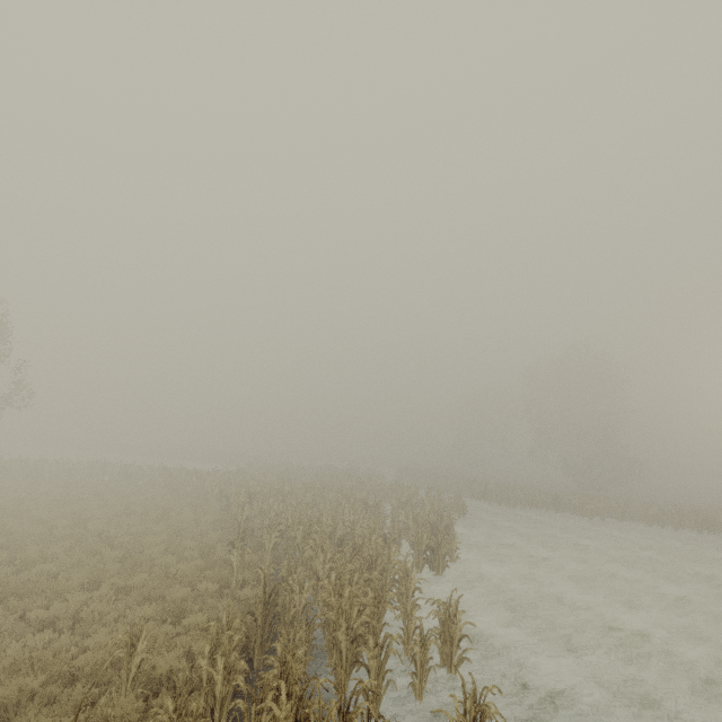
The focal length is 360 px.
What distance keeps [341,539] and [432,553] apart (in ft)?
12.1

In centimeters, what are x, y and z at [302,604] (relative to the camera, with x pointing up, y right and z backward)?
(-614, -147, -912)

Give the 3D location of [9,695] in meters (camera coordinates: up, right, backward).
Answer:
(-5.38, -5.65, -5.81)

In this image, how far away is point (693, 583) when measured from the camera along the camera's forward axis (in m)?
16.0

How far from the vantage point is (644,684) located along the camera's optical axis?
8664mm

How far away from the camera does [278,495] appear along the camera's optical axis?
20297 millimetres

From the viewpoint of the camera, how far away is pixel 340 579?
30.5ft

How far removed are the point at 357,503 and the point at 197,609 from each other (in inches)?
430

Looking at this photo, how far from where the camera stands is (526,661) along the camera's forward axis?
9.15 m

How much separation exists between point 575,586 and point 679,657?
4912 millimetres

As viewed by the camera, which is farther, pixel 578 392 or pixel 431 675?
pixel 578 392

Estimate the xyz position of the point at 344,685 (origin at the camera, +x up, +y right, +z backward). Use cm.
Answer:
(-438, -22, -488)

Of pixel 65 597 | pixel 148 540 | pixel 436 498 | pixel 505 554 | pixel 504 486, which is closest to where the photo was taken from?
pixel 65 597

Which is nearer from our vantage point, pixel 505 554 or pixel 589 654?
pixel 589 654

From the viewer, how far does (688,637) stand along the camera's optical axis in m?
11.2

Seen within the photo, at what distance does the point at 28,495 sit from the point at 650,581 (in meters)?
32.5

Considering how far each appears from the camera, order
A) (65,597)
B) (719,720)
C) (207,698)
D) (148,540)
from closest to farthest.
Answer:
(207,698), (719,720), (65,597), (148,540)

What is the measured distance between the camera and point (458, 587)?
13648 millimetres

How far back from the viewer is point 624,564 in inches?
714

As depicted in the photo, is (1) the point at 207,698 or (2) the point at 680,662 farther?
(2) the point at 680,662

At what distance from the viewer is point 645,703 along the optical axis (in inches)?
314
